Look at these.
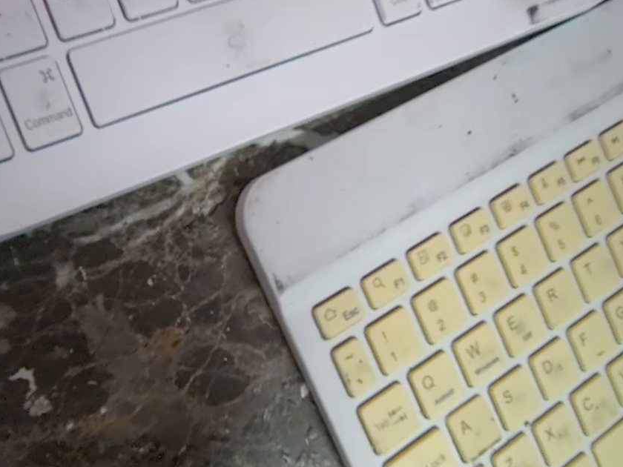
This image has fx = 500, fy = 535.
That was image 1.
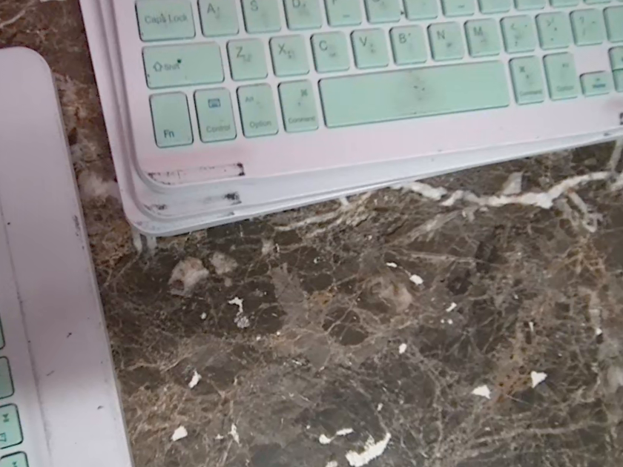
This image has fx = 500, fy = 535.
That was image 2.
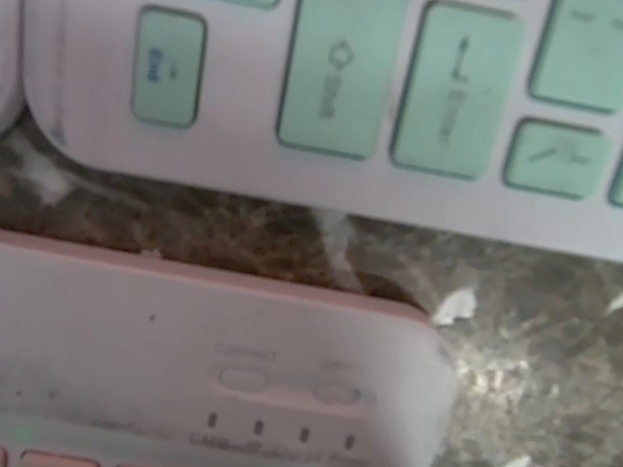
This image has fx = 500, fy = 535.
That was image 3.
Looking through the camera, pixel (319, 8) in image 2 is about 7.9 in away.
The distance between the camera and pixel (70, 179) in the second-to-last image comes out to 7.3 in.
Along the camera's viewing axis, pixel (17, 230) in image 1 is 4.5 in out.
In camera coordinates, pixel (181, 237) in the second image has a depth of 7.9 in.
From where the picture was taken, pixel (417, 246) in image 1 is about 6.2 in away.
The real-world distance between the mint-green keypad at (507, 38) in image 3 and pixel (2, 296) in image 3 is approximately 3.3 in.
